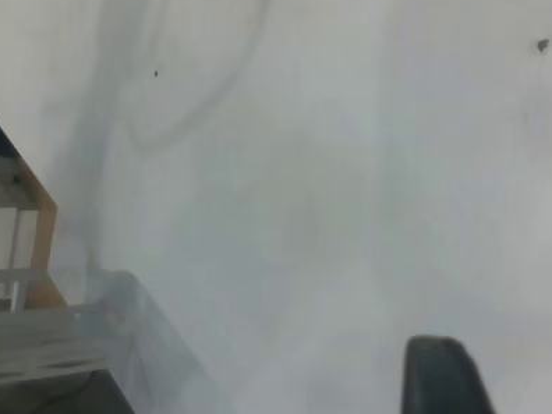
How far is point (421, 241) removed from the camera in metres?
0.34

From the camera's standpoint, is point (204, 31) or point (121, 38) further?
point (121, 38)

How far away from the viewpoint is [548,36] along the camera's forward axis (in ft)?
0.96

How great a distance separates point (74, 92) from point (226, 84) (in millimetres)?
221

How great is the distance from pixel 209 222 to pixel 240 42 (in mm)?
103

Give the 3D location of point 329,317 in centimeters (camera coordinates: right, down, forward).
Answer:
(2.5, 5.1, 39.4)

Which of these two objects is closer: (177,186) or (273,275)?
(273,275)

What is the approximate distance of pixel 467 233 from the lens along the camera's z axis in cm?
32.3

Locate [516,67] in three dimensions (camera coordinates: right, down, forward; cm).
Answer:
(8.4, -4.9, 30.2)

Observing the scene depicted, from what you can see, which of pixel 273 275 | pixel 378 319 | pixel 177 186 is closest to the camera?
pixel 378 319

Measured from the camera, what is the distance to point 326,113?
1.280 feet

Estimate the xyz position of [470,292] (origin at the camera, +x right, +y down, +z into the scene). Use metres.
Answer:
(0.072, 0.032, 0.324)

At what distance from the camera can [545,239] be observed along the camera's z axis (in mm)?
295

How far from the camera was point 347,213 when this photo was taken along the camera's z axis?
0.38 meters

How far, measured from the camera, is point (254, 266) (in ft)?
1.46

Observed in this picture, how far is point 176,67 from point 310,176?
0.484 ft

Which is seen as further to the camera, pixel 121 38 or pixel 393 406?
pixel 121 38

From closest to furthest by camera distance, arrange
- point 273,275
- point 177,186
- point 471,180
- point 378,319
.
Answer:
point 471,180, point 378,319, point 273,275, point 177,186

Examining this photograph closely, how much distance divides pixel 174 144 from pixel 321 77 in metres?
0.15

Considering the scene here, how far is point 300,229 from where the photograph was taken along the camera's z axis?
1.343ft

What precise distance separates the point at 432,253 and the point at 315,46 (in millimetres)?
117

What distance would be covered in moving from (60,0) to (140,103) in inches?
6.52

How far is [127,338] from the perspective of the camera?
0.57 meters
